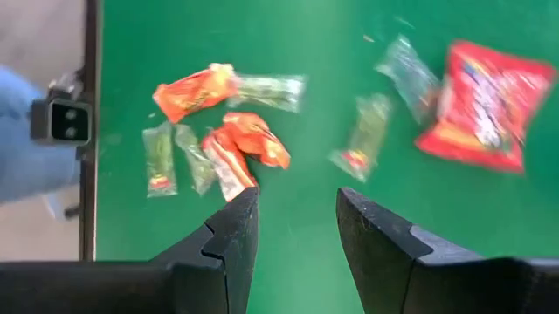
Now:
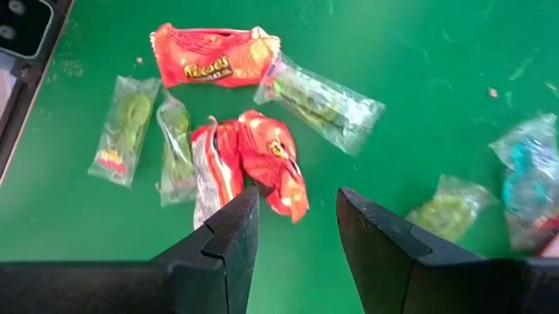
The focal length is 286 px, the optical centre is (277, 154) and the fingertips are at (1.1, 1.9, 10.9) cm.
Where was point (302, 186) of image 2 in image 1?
[279, 143]
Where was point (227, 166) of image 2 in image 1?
[229, 151]
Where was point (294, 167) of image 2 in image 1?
[269, 134]
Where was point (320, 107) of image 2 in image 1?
[271, 93]
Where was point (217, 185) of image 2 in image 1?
[228, 164]
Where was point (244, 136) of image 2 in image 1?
[232, 130]
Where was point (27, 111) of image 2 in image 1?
[94, 178]
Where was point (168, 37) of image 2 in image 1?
[164, 92]
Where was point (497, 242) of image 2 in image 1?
[409, 125]
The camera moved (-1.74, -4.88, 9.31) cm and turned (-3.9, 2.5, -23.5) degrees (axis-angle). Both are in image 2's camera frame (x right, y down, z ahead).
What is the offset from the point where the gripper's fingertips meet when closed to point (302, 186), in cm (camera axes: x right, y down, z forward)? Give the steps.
In image 1: (279, 143)
Lens distortion: small
With the camera's turn undone = (279, 143) rotated by (3.9, -2.5, 23.5) degrees = (275, 123)
Disparity in y = 123 - 186 = -63 px
Pixels from centre = 123 - 154 = -31 px
Depth = (focal length * move down - pixels from centre * move ahead) / disparity = (286 * (-4.88) - (-31) * 9.31) / (-63) = (-1395.68 - (-288.61)) / (-63) = -1107.07 / (-63) = 17.6 cm
Right of the camera = (x - centre x) * depth / focal length = (302 - 277) * 17.6 / 286 = 1.5 cm
Down from the camera = (y - centre y) * depth / focal length = (186 - 154) * 17.6 / 286 = 2.0 cm
Offset = (right, down, depth) - fingertips = (1.5, 2.0, 17.6) - (1.1, 1.9, 10.9) = (0.4, 0.1, 6.7) cm
Between the fingers? no
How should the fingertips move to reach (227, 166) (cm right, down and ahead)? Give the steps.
In image 1: (229, 151)
Lens distortion: small
With the camera's turn undone = (229, 151) rotated by (3.9, -2.5, 23.5) degrees = (225, 110)
Disparity in y = 110 - 166 = -56 px
Pixels from centre = 110 - 154 = -44 px
Depth = (focal length * move down - pixels from centre * move ahead) / disparity = (286 * (-4.88) - (-44) * 9.31) / (-56) = (-1395.68 - (-409.64)) / (-56) = -986.04 / (-56) = 17.6 cm
Right of the camera = (x - centre x) * depth / focal length = (227 - 277) * 17.6 / 286 = -3.1 cm
Down from the camera = (y - centre y) * depth / focal length = (166 - 154) * 17.6 / 286 = 0.7 cm
Offset = (right, down, depth) - fingertips = (-3.1, 0.7, 17.6) - (1.1, 1.9, 10.9) = (-4.2, -1.2, 6.7) cm
Between the fingers? no
